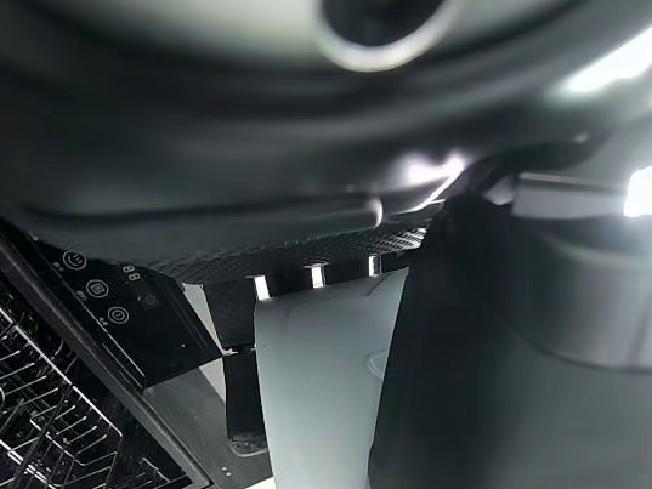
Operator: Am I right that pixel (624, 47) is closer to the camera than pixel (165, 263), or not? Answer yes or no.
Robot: Yes
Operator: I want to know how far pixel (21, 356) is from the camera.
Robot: 38.7 cm
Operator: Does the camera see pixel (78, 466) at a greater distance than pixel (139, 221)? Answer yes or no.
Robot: Yes
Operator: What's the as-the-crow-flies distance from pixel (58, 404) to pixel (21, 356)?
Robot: 6.7 cm
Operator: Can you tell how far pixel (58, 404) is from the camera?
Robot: 40.2 cm
